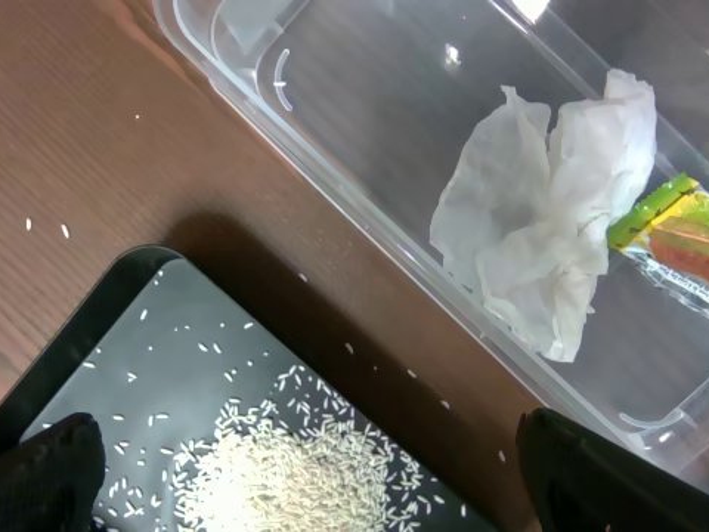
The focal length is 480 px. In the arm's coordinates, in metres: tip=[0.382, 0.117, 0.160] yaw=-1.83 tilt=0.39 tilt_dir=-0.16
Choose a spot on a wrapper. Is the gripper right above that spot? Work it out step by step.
Wrapper: pixel (702, 259)
Where the gripper would land: (315, 307)
Gap right in the image ~ 0.184 m
Gap up in the image ~ 0.031 m
Image right, in the arm's axes = (cos(yaw), sin(yaw)) = (cos(-1.83), sin(-1.83)) = (-0.256, -0.967)
Image up, in the arm's axes = (-sin(yaw), cos(yaw)) = (0.967, -0.256)
Move = gap right * image right + gap up * image up = 0.184 * (-0.256, -0.967) + 0.031 * (0.967, -0.256) = (-0.017, -0.186) m
Target = tip + move = (0.382, 0.117) + (-0.017, -0.186) = (0.365, -0.069) m
Distance to move = sqrt((-0.017)**2 + (-0.186)**2) = 0.187 m
Lined up (within 0.02 m)? 0.187 >= 0.02, so no
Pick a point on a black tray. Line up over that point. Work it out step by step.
Black tray: pixel (111, 368)
Where the gripper would land: (315, 307)
Gap right in the image ~ -0.115 m
Gap up in the image ~ -0.038 m
Image right, in the arm's axes = (cos(yaw), sin(yaw)) = (cos(-1.83), sin(-1.83)) = (-0.256, -0.967)
Image up, in the arm's axes = (-sin(yaw), cos(yaw)) = (0.967, -0.256)
Move = gap right * image right + gap up * image up = -0.115 * (-0.256, -0.967) + (-0.038) * (0.967, -0.256) = (-0.007, 0.121) m
Target = tip + move = (0.382, 0.117) + (-0.007, 0.121) = (0.375, 0.238) m
Distance to move = sqrt((-0.007)**2 + 0.121**2) = 0.121 m
Already lined up (within 0.02 m)? 0.121 >= 0.02, so no
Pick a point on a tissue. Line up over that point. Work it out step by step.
Tissue: pixel (539, 207)
Where the gripper would land: (315, 307)
Gap right in the image ~ 0.105 m
Gap up in the image ~ 0.055 m
Image right, in the arm's axes = (cos(yaw), sin(yaw)) = (cos(-1.83), sin(-1.83)) = (-0.256, -0.967)
Image up, in the arm's axes = (-sin(yaw), cos(yaw)) = (0.967, -0.256)
Move = gap right * image right + gap up * image up = 0.105 * (-0.256, -0.967) + 0.055 * (0.967, -0.256) = (0.026, -0.116) m
Target = tip + move = (0.382, 0.117) + (0.026, -0.116) = (0.408, 0.001) m
Distance to move = sqrt(0.026**2 + (-0.116)**2) = 0.119 m
Already lined up (within 0.02 m)? 0.119 >= 0.02, so no
